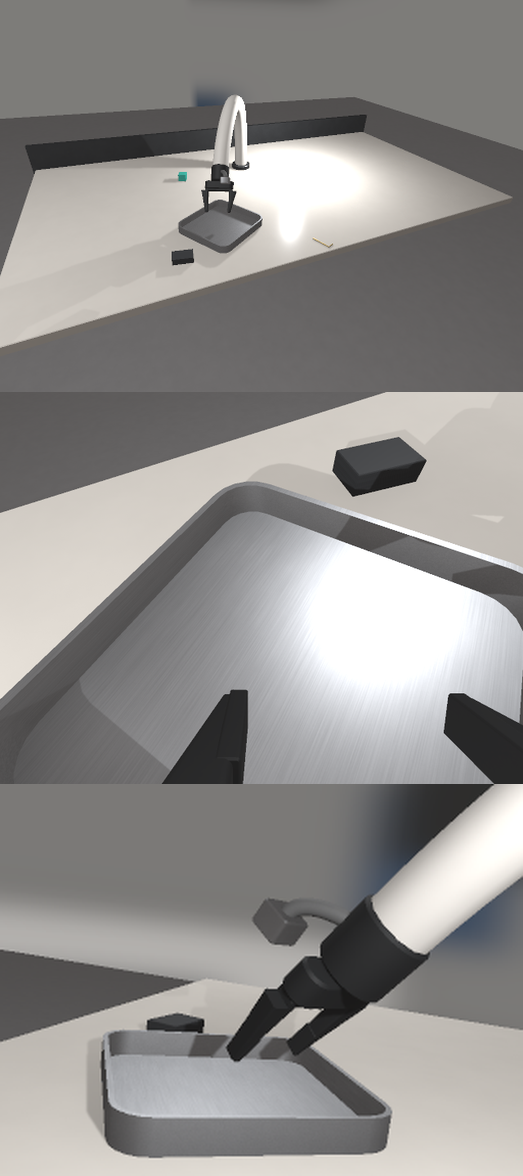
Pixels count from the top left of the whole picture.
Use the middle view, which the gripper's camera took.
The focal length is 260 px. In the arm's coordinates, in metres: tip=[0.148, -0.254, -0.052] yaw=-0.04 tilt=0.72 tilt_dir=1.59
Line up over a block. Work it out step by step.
Block: pixel (378, 465)
Where the gripper would land if it went straight down: (326, 724)
Error right in the image ≈ 0.064 m
Error up in the image ≈ 0.193 m
Image right, in the arm's axes = (cos(yaw), sin(yaw)) = (cos(-0.04), sin(-0.04)) = (0.999, -0.040)
Image up, in the arm's axes = (-sin(yaw), cos(yaw)) = (0.040, 0.999)
Move = error right × image right + error up × image up = 0.064 × (0.999, -0.040) + 0.193 × (0.040, 0.999) = (0.072, 0.190) m
Goal = tip + move = (0.148, -0.254) + (0.072, 0.190) = (0.220, -0.064) m
Distance to move = √(0.072² + 0.190²) = 0.203 m
Lined up already (within 0.02 m)? 0.203 ≥ 0.02, so no
